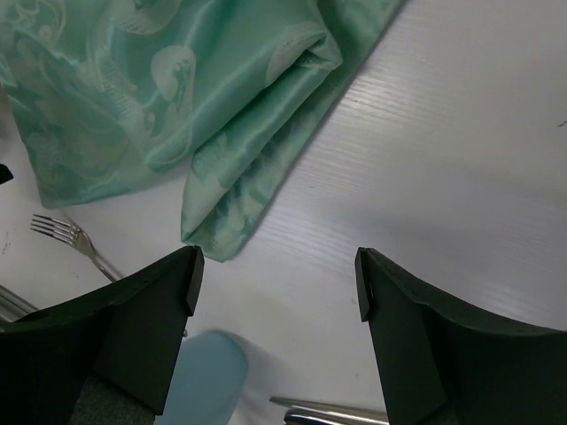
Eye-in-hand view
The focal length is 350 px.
- Is the fork near (66, 232) located on the left relative to the gripper in this image? Return JSON.
- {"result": true}
- Would you say the cloth near (127, 90) is left or right of the gripper? Return JSON.
- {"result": "left"}
- How much does the wrist need to advance for the fingertips to be even with the fork near (66, 232) (inches)? Return JSON.
- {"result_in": 5.1}
- Project the fingertip-to-cloth near (127, 90) vector onto the approach axis: how long is it (inches)? Return JSON.
- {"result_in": 5.3}
